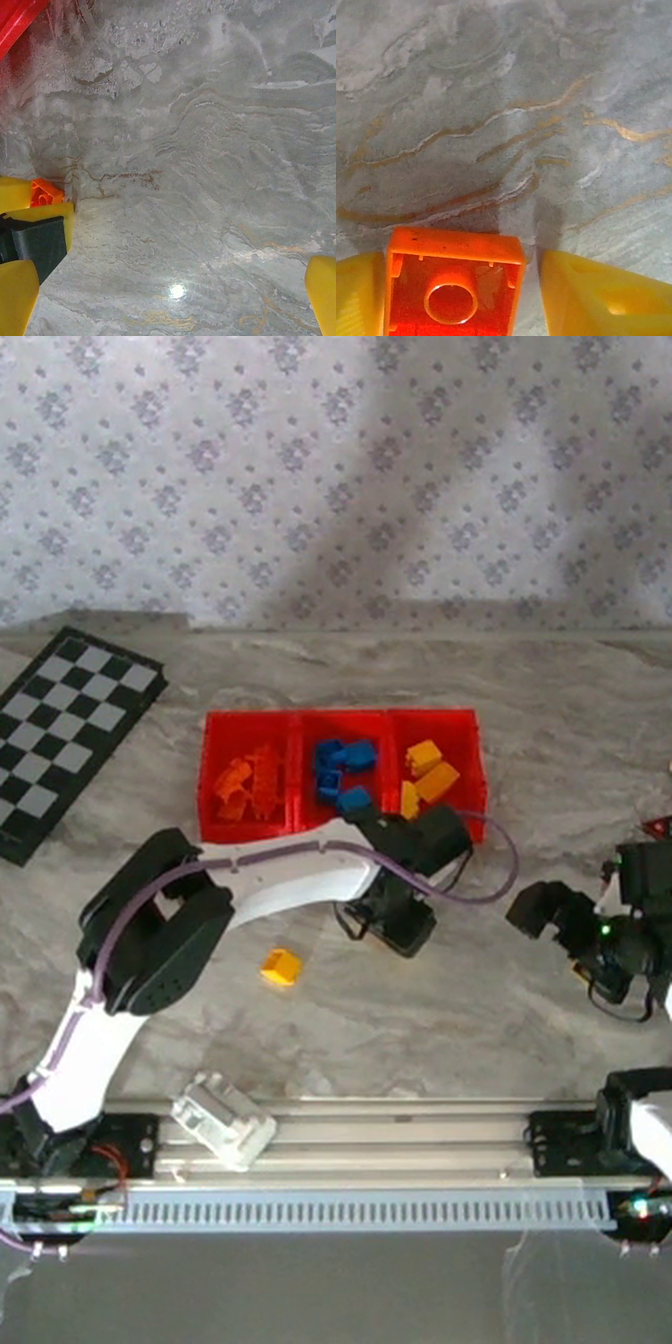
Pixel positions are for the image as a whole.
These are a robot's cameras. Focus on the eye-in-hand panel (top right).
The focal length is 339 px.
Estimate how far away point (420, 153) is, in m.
0.084
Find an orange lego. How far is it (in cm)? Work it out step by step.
Position in the image: (453, 260)
Edges: (387, 288), (519, 293)
Apparent span = √((519 - 387)² + (293 - 288)²) = 132 px
True span ≈ 3.1 cm
Depth = focal length · true span / apparent span = 339 · 3.1 / 132 = 8.0 cm
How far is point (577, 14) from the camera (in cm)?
7.4
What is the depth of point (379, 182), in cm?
8.6
